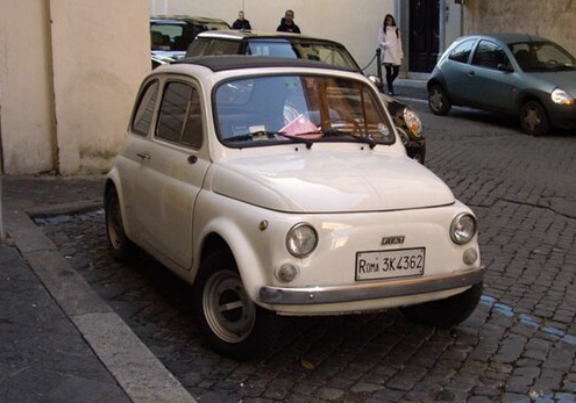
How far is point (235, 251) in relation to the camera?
4.56 m

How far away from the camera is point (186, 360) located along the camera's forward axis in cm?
491

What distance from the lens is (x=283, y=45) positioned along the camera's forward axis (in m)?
10.8

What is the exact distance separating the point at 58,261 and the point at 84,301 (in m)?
1.04

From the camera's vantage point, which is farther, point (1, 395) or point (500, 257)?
point (500, 257)

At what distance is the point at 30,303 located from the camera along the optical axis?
5.57 metres

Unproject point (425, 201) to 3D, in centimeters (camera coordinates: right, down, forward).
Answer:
(75, 0, 477)

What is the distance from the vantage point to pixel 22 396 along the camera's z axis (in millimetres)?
4172

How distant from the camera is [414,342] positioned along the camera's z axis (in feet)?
17.1

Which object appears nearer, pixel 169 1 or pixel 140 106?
pixel 140 106

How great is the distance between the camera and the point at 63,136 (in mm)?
9914

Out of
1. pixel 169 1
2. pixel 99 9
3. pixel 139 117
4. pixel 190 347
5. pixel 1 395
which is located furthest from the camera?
pixel 169 1

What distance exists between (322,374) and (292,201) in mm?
980

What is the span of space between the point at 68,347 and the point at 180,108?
1831mm

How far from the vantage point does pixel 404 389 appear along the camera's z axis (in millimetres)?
4536

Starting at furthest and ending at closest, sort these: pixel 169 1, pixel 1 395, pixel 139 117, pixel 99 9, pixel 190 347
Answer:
pixel 169 1 > pixel 99 9 > pixel 139 117 > pixel 190 347 > pixel 1 395

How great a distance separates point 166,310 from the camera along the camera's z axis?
5781mm

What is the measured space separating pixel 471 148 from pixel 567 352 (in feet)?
27.3

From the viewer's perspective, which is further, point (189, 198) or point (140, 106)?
point (140, 106)

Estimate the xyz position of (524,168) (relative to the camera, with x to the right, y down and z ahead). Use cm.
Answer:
(310, -43, 1147)

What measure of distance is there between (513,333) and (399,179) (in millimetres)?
1318

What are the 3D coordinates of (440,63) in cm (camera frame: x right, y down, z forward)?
(295, -268, 1679)

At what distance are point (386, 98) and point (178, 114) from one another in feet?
16.2
